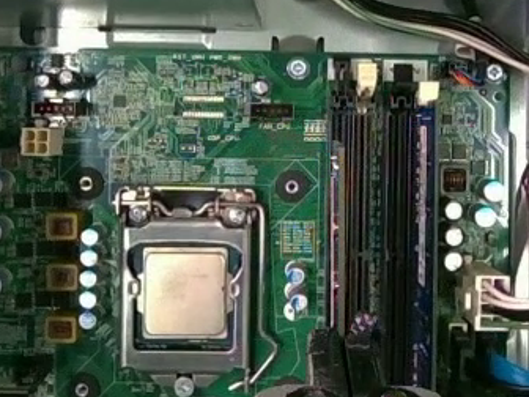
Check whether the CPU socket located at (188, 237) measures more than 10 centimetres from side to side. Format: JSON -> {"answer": false}
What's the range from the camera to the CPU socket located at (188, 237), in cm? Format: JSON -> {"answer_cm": 22}
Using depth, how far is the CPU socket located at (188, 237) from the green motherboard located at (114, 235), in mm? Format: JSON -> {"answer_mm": 28}
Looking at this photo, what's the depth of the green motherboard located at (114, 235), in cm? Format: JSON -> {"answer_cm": 23}
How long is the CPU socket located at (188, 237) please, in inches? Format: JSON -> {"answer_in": 3}
